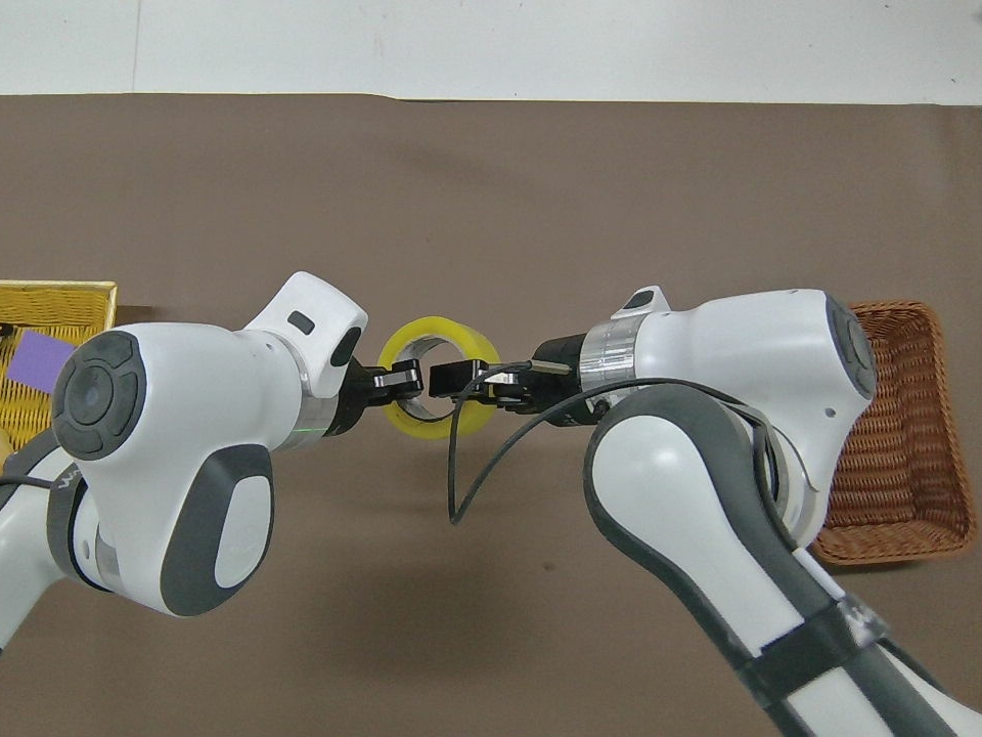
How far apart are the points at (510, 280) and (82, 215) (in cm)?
55.6
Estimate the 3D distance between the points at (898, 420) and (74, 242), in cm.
105.7
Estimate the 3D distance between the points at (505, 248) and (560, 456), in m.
0.273
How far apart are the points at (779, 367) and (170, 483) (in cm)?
36.8
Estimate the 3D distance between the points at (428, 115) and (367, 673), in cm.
70.7
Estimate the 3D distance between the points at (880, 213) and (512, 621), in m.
0.713
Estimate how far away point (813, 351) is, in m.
0.418
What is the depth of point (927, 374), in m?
0.834
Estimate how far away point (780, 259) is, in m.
0.901
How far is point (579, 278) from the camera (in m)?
0.897
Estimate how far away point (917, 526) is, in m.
0.840
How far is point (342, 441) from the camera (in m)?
0.865
